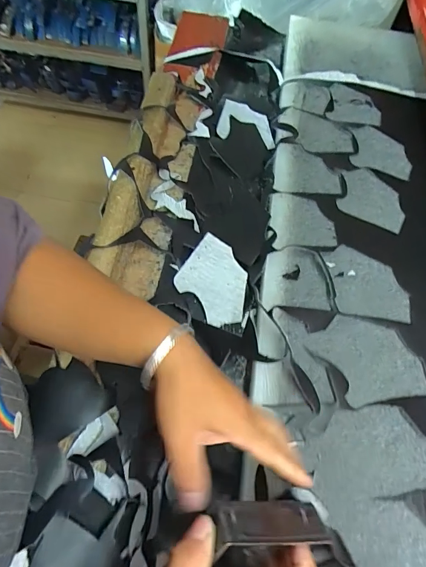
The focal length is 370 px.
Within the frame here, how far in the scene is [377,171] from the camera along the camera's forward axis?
627mm

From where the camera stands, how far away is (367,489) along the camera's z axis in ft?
1.282

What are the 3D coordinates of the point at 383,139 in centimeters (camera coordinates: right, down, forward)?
(30.3, -25.7, 66.4)

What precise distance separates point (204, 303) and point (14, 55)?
177.3 centimetres

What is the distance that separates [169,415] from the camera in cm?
28.9

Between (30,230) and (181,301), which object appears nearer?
(30,230)

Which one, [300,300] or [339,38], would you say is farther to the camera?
[339,38]

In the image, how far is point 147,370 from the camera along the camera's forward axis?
31.1cm

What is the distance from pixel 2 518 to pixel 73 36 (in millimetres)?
1829

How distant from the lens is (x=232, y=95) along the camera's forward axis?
2.332 feet

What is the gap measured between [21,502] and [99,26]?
175.5 centimetres

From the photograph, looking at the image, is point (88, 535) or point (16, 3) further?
point (16, 3)

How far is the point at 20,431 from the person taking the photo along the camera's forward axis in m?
0.264

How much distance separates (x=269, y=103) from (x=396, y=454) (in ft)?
2.142

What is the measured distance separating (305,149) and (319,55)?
0.963ft

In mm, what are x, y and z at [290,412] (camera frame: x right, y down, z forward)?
(88, 147, 423)

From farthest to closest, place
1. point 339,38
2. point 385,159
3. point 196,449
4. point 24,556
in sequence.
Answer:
point 339,38
point 385,159
point 24,556
point 196,449

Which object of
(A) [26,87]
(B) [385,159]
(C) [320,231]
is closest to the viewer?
(C) [320,231]

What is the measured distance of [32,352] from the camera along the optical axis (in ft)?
1.290

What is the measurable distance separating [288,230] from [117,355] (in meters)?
0.317

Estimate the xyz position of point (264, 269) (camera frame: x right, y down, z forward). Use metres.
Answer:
(0.071, -0.020, 0.521)

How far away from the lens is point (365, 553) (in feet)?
1.195

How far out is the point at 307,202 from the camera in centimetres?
58.3
